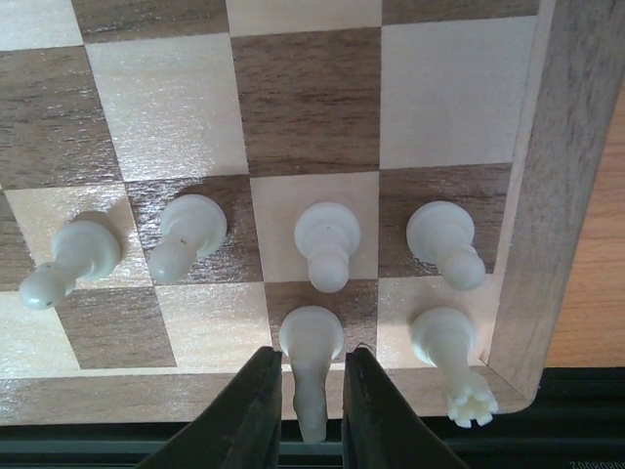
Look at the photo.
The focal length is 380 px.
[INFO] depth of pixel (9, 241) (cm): 10.0
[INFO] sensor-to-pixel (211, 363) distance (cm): 11.7
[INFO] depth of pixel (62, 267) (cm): 8.4
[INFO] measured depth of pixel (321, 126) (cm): 8.5
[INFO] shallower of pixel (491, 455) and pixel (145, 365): pixel (145, 365)
